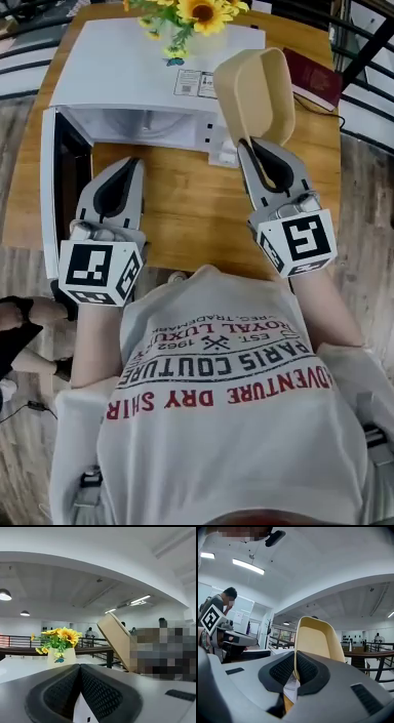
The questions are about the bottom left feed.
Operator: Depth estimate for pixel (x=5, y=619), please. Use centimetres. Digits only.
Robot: 365.5
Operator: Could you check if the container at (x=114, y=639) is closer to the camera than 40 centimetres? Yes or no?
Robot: Yes.
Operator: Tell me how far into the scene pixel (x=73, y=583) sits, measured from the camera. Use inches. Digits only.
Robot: 134.5
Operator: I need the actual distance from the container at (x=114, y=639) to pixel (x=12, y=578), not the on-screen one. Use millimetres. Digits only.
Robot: 3908
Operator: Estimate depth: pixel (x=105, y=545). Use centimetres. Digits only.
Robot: 141.6
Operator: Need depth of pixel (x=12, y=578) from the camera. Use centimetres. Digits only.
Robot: 228.2
